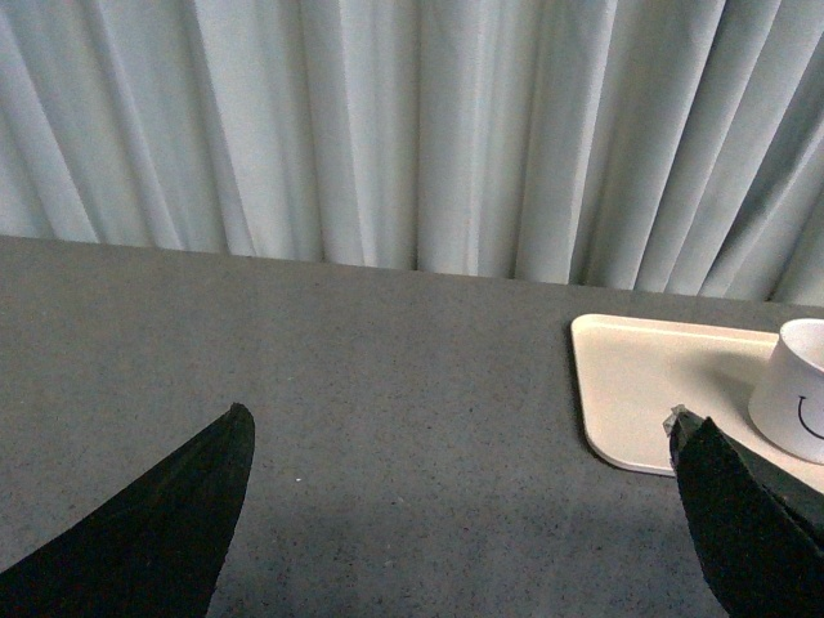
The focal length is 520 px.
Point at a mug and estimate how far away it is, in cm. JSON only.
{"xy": [788, 395], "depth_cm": 39.8}
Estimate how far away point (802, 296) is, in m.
0.651
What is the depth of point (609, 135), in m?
0.591
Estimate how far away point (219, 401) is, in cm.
46.5
